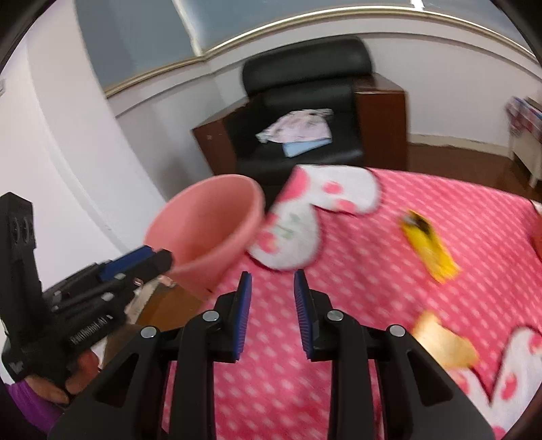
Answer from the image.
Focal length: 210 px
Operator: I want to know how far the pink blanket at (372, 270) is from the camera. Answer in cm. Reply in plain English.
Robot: Seen from the camera, the pink blanket at (372, 270) lies at a depth of 20.0 cm.
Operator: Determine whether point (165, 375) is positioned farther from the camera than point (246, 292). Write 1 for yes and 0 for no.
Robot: 0
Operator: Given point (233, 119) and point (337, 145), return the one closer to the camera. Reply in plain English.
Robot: Out of point (233, 119) and point (337, 145), closest to the camera is point (337, 145).
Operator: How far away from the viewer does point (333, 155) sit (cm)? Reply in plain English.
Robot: The camera depth at point (333, 155) is 70.0 cm.
